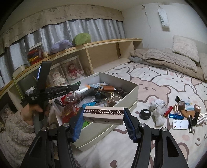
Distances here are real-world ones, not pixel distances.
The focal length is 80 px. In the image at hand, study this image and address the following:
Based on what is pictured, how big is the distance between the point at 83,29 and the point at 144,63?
2.710 ft

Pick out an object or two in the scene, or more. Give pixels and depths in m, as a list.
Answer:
- matchbox [103,114]: 0.099 m
- bed [149,80]: 0.533 m

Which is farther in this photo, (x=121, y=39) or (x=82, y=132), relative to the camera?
(x=121, y=39)

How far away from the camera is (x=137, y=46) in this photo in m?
1.145

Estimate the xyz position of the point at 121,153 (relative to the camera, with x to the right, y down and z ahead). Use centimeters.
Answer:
(5.2, 20.0, 18.4)

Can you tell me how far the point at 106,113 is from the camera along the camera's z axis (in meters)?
0.099

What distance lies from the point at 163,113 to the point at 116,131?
0.657ft

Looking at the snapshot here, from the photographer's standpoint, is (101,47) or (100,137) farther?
(101,47)

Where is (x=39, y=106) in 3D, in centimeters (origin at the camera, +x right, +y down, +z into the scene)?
(-16.7, 4.7, 15.2)

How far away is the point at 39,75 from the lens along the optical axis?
147 millimetres

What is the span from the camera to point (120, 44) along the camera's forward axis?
1.050m

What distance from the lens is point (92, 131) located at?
198 millimetres

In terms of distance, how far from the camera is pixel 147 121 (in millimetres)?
269

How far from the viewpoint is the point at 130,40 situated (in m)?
0.855

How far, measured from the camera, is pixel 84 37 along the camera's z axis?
480mm

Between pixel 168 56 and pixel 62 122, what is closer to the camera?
pixel 62 122

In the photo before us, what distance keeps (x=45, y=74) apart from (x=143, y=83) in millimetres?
551

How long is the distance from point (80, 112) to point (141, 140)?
8.1 centimetres
